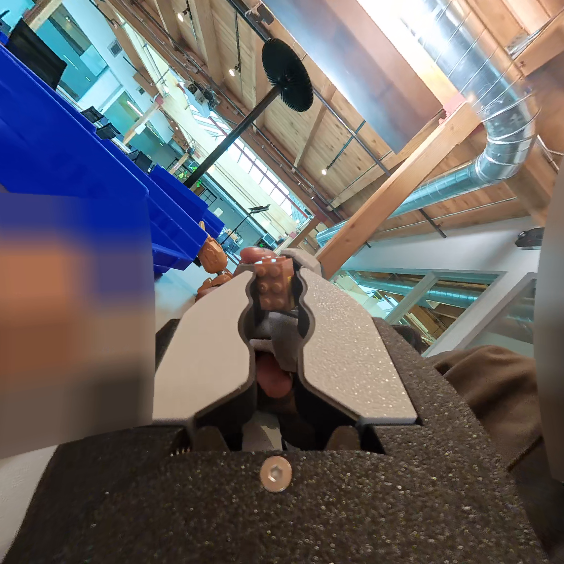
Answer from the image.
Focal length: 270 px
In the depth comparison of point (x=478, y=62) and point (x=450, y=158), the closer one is point (x=478, y=62).
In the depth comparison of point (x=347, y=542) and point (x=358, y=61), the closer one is point (x=347, y=542).
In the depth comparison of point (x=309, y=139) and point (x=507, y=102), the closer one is point (x=507, y=102).
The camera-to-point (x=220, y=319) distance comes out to 0.09 m.
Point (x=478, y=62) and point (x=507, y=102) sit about 0.29 m from each other.
